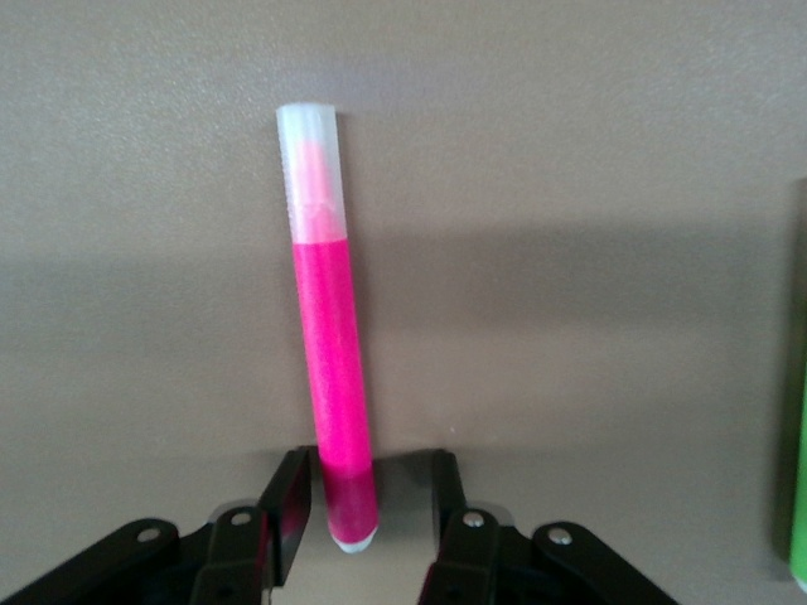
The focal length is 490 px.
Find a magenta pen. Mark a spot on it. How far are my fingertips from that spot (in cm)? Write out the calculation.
Where the fingertips would meet: pixel (374, 482), depth ≈ 16.4 cm
Magenta pen: pixel (324, 402), depth ≈ 14.0 cm
Ahead = object depth - fingertip depth = 14.0 - 16.4 = -2.4 cm
Right of the fingertips ≈ -1.3 cm
Down from the fingertips ≈ -3.2 cm
Total distance = sqrt(ahead^2 + right^2 + down^2) = sqrt((-2.4)^2 + (-1.3)^2 + (-3.2)^2) = 4.2 cm
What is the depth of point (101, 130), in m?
0.14
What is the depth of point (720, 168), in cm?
13.4
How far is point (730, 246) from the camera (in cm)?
13.8
